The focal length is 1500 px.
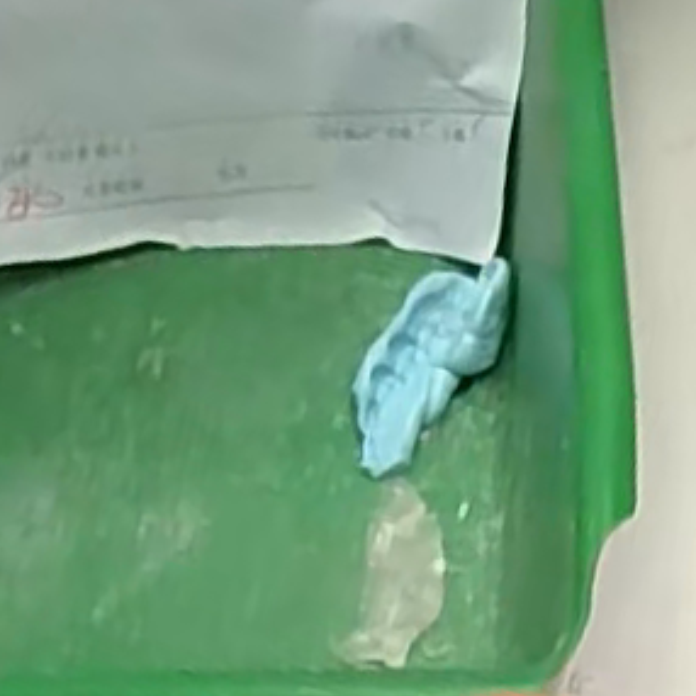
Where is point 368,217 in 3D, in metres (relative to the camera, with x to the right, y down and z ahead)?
(0.004, -0.026, 0.298)

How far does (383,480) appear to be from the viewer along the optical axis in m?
0.265

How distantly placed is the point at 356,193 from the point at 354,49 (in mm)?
28

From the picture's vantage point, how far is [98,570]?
26.1 centimetres

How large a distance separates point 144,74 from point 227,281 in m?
0.043

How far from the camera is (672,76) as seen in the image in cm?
32.3

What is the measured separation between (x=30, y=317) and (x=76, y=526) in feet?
0.160

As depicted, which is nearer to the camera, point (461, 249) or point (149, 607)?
point (149, 607)

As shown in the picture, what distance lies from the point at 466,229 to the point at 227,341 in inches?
2.00

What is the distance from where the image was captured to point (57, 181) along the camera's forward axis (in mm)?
298

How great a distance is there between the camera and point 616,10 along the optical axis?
33.5 cm

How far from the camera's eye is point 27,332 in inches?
11.51

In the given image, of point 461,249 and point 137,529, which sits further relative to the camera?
point 461,249

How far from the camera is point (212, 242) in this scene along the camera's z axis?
0.986 feet

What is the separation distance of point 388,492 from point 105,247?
0.079 meters

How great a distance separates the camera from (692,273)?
29.4 cm

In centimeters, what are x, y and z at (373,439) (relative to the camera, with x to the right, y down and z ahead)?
(0.5, 1.6, 26.6)

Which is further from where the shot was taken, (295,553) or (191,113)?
(191,113)

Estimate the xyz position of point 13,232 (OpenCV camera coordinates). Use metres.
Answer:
(-0.065, -0.022, 0.295)

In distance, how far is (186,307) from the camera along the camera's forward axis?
0.291 meters
